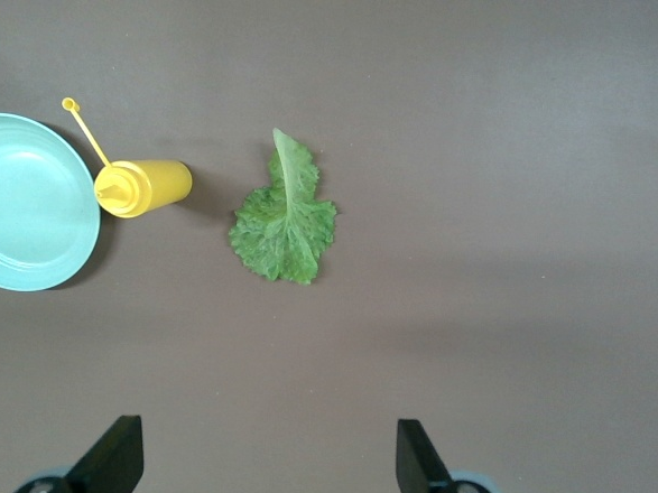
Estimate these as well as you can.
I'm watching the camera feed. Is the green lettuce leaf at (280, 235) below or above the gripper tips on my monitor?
above
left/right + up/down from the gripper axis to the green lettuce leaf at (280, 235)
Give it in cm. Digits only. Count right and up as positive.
-1.0, 6.1
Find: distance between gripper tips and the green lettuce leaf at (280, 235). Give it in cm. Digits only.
34.4
